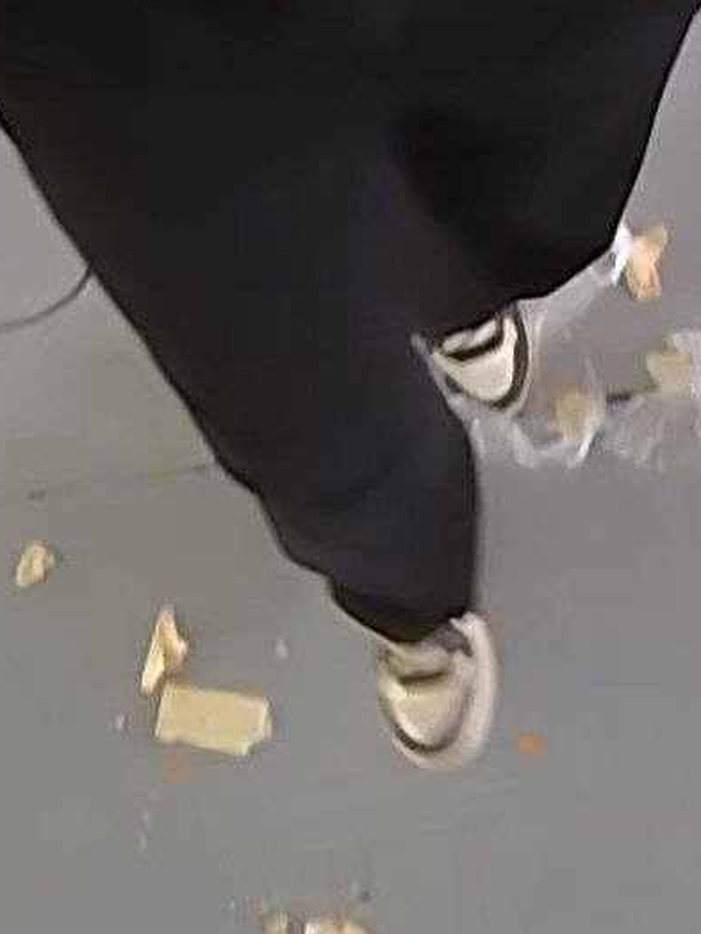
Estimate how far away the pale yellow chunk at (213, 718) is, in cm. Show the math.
Opposite edges: (156, 709), (272, 730)
Physical span ≈ 12.0 cm
Span in the image = √((272 − 156)² + (730 − 709)²) = 118 px
Focal length ≈ 1270 px
Depth = focal length × physical span ÷ span in the image = 1270 × 12.0 ÷ 118 = 129.2 cm
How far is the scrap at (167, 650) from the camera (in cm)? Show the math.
Opposite edges: (171, 607), (148, 695)
Physical span ≈ 9.4 cm
Span in the image = √((171 − 148)² + (695 − 607)²) = 91 px
Depth = focal length × physical span ÷ span in the image = 1270 × 9.4 ÷ 91 = 131.2 cm
